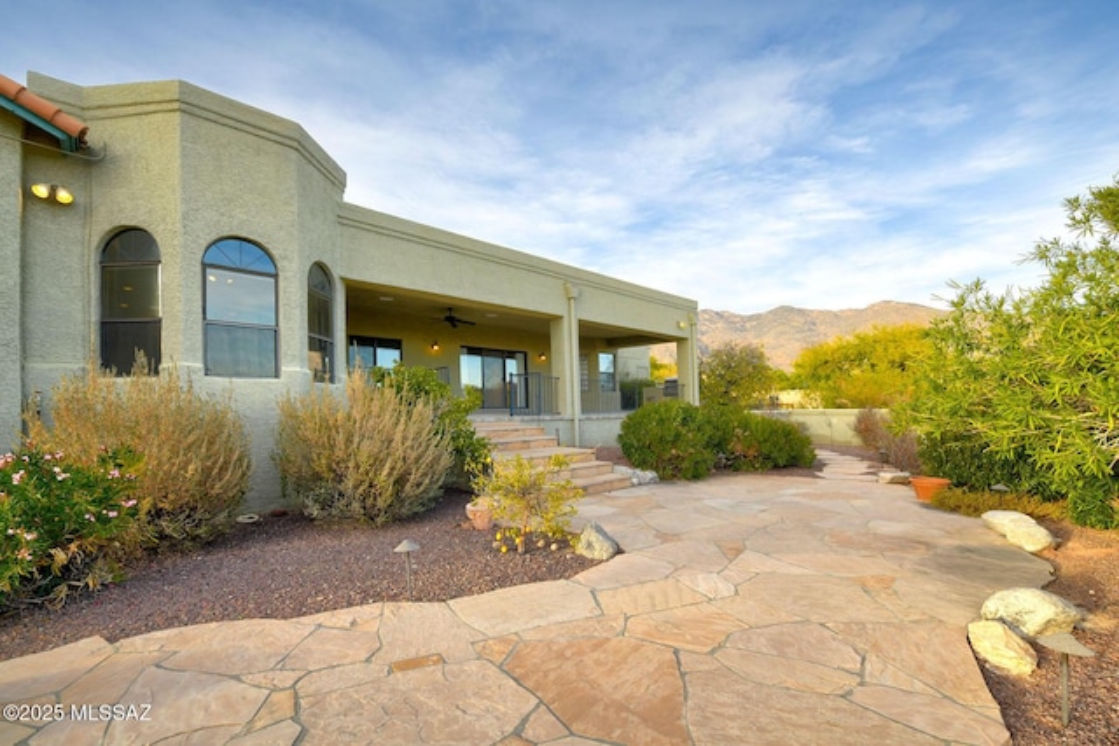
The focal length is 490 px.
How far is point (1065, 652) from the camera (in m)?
1.909
